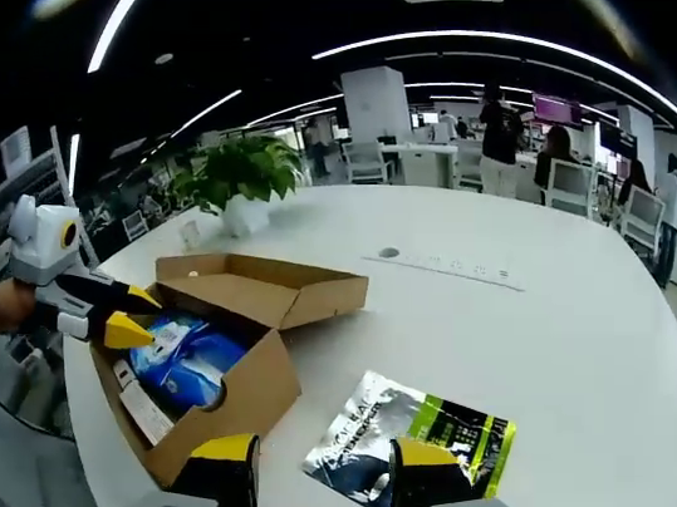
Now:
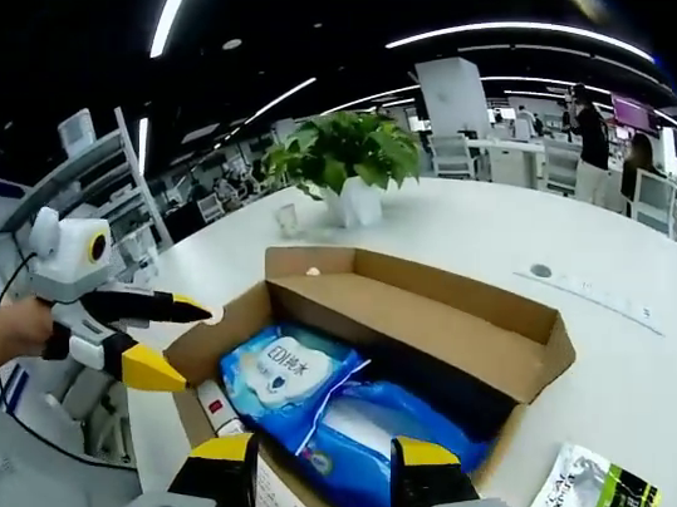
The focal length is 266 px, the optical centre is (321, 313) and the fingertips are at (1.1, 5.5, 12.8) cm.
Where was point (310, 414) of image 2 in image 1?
[170, 360]
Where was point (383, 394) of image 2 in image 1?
[208, 340]
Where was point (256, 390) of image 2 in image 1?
[148, 357]
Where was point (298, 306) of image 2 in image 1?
[174, 297]
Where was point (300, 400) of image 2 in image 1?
[168, 355]
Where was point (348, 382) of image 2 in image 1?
[192, 337]
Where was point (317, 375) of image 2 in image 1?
[180, 339]
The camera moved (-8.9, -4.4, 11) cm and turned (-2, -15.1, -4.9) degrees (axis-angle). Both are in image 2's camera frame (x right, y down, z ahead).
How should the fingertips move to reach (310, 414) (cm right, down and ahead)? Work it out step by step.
In image 1: (170, 360)
Lens distortion: large, but it has little effect on this depth
Without the rotation = (170, 360) rotated by (2, 15.1, 4.9) degrees = (250, 337)
Shift in y = 337 − 414 = -77 px
Pixels from centre = 337 − 313 = 24 px
Depth = (focal length × move down − pixels from centre × move ahead) / shift = (266 × (-4.4) − 24 × 11) / (-77) = (-1170.4 − 264) / (-77) = -1434.4 / (-77) = 18.6 cm
Right of the camera ≈ -0.8 cm
Down from the camera ≈ 7.4 cm
Offset = (right, down, depth) − fingertips = (-0.8, 7.4, 18.6) − (1.1, 5.5, 12.8) = (-1.9, 1.9, 5.8) cm
Between the fingers? no
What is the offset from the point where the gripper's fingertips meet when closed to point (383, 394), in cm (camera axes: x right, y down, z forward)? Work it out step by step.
In image 1: (208, 340)
Lens distortion: too large to triangulate
Depth ≈ 17.2 cm
Right of the camera ≈ 4.2 cm
Down from the camera ≈ 5.5 cm
Offset = (right, down, depth) − fingertips = (4.2, 5.5, 17.2) − (1.1, 5.5, 12.8) = (3.1, 0.0, 4.4) cm
Between the fingers? no
